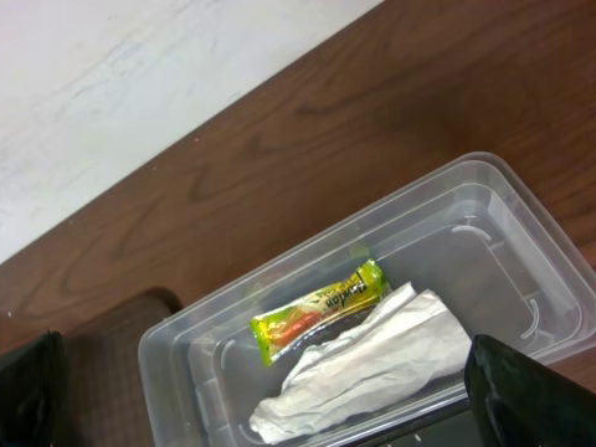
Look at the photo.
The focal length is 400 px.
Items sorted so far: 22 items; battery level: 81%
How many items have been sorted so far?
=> 22 items
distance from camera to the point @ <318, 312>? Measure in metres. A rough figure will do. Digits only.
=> 0.36
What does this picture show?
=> A clear plastic container on a dark wood-grain surface holds a small yellow and green packet and a crumpled white tissue or cloth, with dark gripper parts at the photo's lower edges.
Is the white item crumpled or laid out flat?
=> Crumpled
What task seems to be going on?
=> Possibly picking up or placing items in a container
